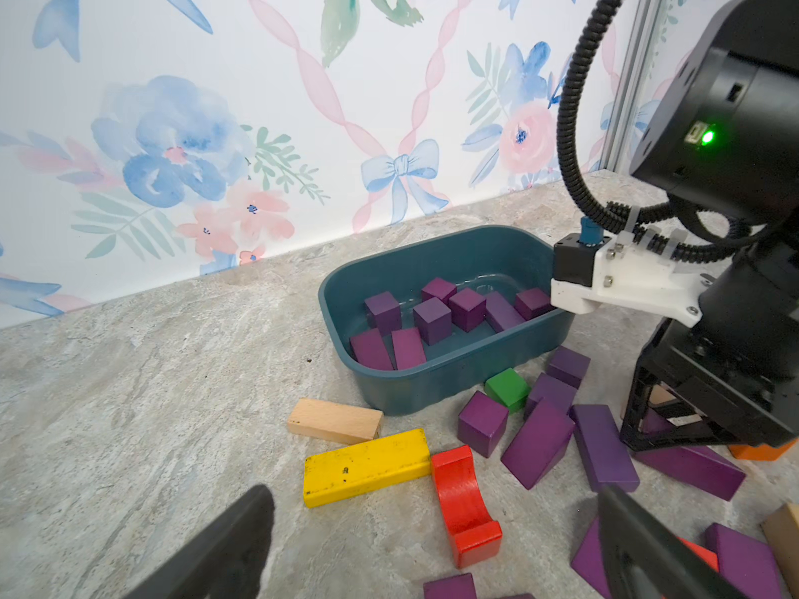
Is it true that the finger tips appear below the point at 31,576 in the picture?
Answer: No.
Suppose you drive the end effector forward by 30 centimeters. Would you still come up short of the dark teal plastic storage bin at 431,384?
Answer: No.
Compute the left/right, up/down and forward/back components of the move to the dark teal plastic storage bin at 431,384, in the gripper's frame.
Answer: 0.4 centimeters to the left, 8.4 centimeters down, 14.7 centimeters forward.
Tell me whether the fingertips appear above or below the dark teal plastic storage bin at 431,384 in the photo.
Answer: Below.
